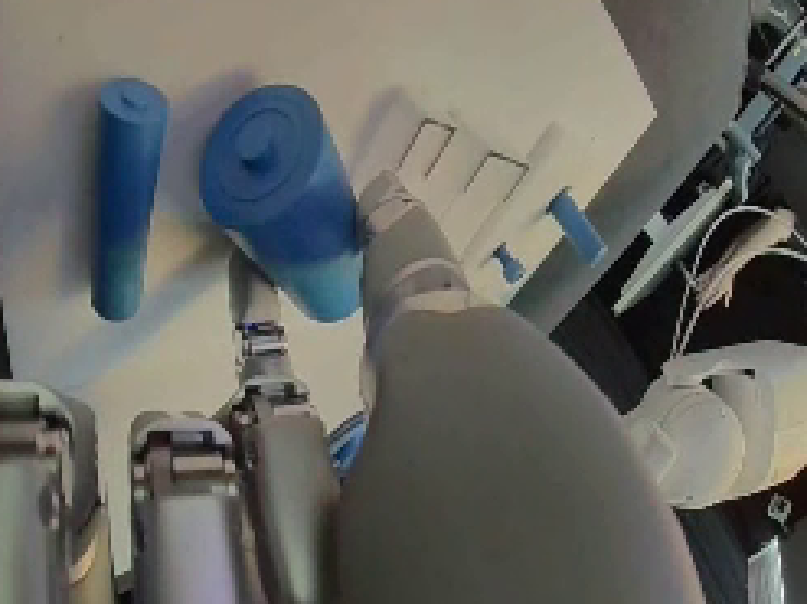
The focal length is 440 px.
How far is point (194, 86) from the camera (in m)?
0.092
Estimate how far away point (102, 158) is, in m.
0.078
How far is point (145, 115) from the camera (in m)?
0.075
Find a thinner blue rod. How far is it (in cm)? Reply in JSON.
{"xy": [125, 194], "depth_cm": 8.3}
